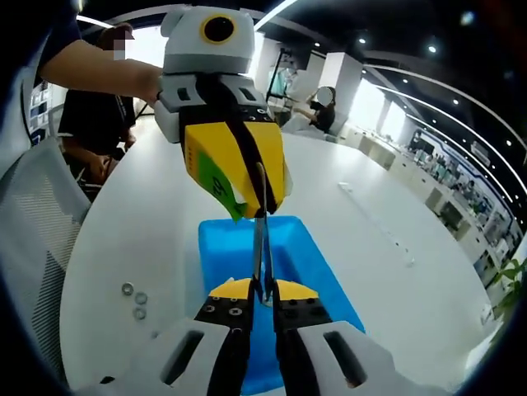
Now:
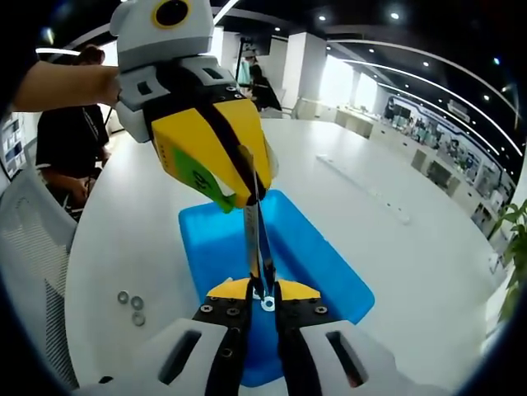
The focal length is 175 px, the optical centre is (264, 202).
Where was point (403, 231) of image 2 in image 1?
[405, 272]
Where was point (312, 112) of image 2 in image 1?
[339, 133]
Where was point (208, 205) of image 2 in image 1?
[228, 219]
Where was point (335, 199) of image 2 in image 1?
[347, 230]
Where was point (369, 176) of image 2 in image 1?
[383, 211]
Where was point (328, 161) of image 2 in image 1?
[348, 190]
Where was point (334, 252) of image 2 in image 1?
[337, 285]
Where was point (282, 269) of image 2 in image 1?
hidden
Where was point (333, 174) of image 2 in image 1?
[350, 204]
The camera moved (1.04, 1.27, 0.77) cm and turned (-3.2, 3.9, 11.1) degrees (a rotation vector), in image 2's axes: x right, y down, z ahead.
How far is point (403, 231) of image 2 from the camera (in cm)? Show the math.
Match in image 1: (405, 272)
Lens distortion: too large to triangulate
Depth: about 25.6 cm
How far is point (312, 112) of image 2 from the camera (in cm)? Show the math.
Match in image 1: (339, 133)
Lens distortion: too large to triangulate
Depth: about 331.6 cm
